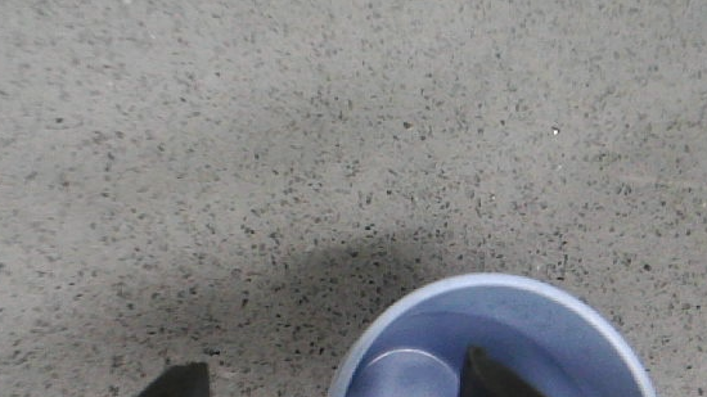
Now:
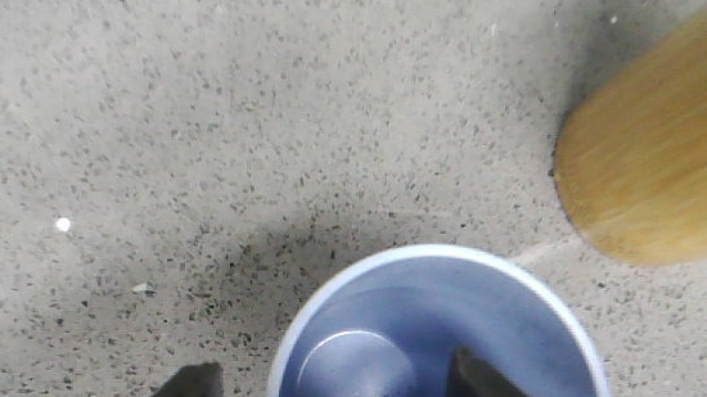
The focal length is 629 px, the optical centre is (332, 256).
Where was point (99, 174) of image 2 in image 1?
[534, 22]
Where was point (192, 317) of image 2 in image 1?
[585, 159]
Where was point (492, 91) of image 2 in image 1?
out of view
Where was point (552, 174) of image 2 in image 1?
out of view
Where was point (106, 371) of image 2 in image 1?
[508, 182]
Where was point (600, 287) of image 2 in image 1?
out of view
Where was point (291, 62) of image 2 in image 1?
out of view
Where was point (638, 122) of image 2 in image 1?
out of view
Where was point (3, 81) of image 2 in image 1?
out of view
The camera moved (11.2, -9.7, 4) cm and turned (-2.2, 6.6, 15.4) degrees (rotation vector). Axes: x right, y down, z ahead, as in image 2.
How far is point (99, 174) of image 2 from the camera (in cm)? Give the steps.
In image 1: (534, 22)
Lens distortion: small
Corrected for the turn = (534, 22) rotated by (2.2, -6.6, -15.4) degrees = (389, -35)
Disparity in x = 389 - 99 = 290 px
Pixels from centre = 389 - 332 = 57 px
Depth = (focal length * move right - pixels from centre * move ahead) / disparity = (629 * 11.2 - 57 * 4) / 290 = (7044.8 - 228) / 290 = 6816.8 / 290 = 23.5 cm
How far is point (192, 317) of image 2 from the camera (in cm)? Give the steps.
In image 1: (585, 159)
Lens distortion: small
Corrected for the turn = (585, 159) rotated by (2.2, -6.6, -15.4) degrees = (470, 86)
Disparity in x = 470 - 192 = 278 px
Pixels from centre = 470 - 332 = 138 px
Depth = (focal length * move right - pixels from centre * move ahead) / disparity = (629 * 11.2 - 138 * 4) / 278 = (7044.8 - 552) / 278 = 6492.8 / 278 = 23.4 cm
